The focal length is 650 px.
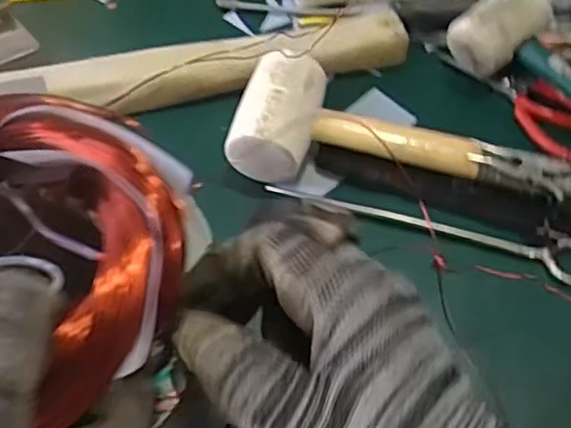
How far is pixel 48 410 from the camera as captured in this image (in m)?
0.192

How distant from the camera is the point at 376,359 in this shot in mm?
192

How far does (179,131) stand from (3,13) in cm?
18.2

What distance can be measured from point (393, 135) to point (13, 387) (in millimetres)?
337

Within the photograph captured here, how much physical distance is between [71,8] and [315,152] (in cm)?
27.9

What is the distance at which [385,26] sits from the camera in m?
0.507

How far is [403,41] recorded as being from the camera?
0.506 metres

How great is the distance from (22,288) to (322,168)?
0.308 metres

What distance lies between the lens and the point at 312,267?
0.211 metres

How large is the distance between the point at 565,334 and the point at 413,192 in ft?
0.434

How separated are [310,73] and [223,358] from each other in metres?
0.296

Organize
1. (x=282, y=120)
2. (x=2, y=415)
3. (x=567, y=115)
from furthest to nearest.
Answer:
(x=567, y=115) → (x=282, y=120) → (x=2, y=415)

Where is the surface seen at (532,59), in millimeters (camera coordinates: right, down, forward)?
(180, -113, 472)

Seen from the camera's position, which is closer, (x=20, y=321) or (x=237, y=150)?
(x=20, y=321)

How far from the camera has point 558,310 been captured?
1.315 ft

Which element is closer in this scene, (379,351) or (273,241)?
(379,351)

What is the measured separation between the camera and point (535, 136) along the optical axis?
0.460 m

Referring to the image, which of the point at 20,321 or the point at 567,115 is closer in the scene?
the point at 20,321

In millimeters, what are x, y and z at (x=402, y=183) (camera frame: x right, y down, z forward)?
(81, -21, 449)

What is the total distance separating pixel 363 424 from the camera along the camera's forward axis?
0.187 meters

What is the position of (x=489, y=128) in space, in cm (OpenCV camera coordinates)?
(15.3, -6.5, 48.6)

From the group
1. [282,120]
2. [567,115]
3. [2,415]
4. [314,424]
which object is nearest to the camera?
[2,415]

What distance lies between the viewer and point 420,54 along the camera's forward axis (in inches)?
20.99
